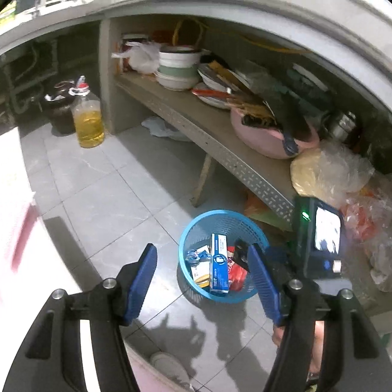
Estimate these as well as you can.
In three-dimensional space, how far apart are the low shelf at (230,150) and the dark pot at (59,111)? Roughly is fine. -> About 37in, straight-line.
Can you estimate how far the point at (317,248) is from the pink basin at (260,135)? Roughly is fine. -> They're about 12in apart.
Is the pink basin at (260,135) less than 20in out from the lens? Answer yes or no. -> yes
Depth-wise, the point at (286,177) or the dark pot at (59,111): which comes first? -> The point at (286,177) is the nearer one.
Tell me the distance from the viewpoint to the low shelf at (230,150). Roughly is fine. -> Looks like 17in.
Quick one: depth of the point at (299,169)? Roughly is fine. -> Approximately 16in.
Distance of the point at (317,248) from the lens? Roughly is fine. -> Approximately 5in.
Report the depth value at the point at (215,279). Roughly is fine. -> Roughly 18in from the viewpoint.
